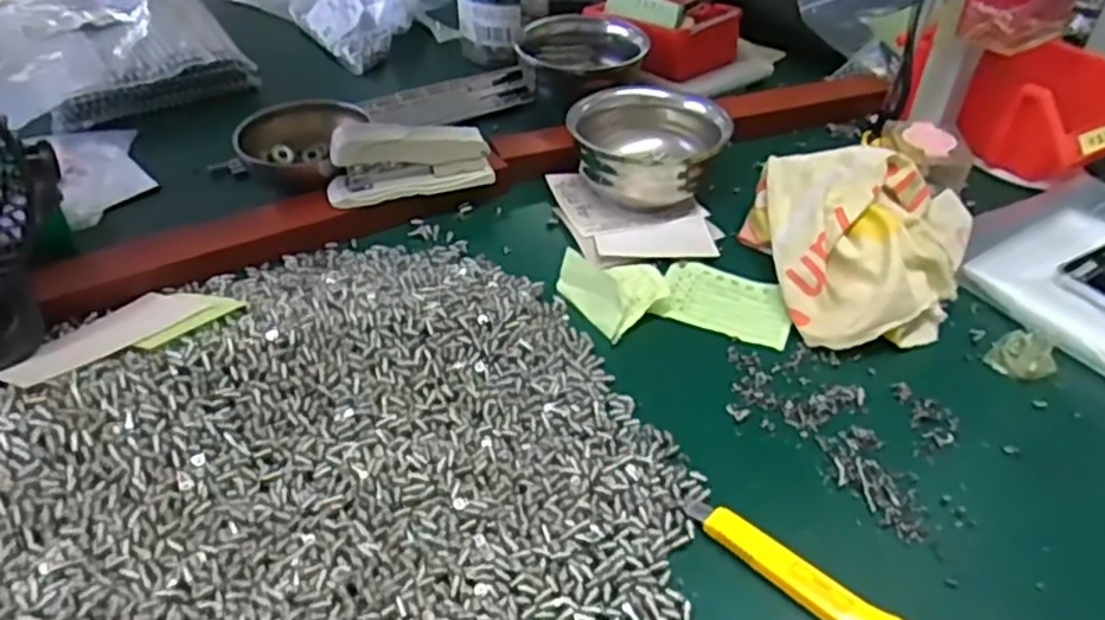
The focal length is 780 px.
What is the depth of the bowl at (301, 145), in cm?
63.9
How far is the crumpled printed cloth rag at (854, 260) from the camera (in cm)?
53.3
